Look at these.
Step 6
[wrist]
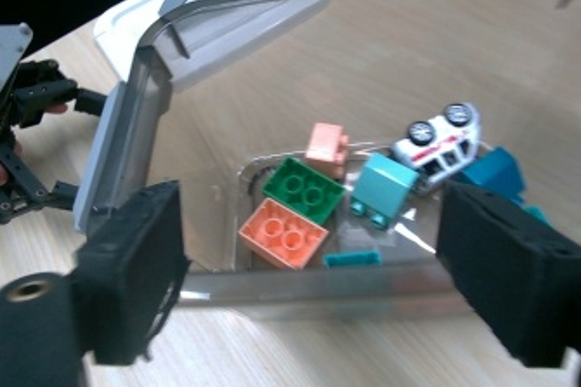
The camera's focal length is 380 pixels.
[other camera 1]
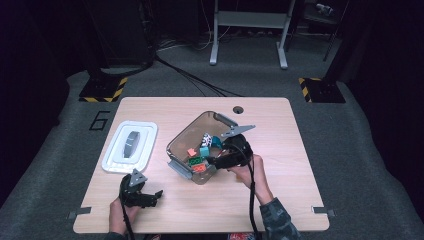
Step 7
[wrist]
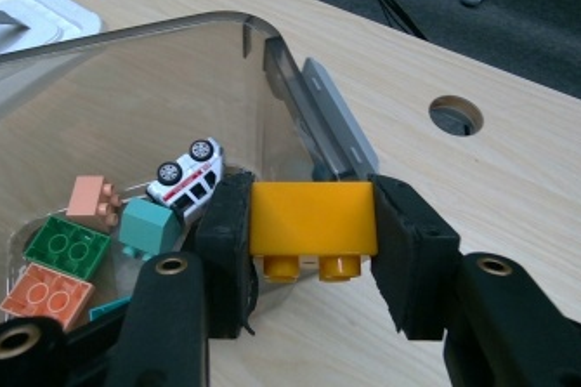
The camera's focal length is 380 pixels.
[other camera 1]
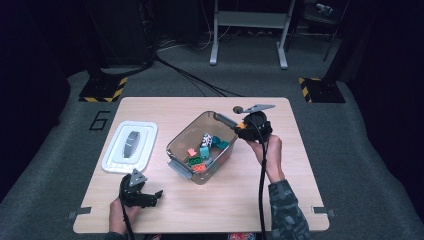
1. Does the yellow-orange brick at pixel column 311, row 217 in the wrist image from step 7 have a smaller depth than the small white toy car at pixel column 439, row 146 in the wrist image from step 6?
Yes
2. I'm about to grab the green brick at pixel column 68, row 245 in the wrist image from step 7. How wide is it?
About 32 mm
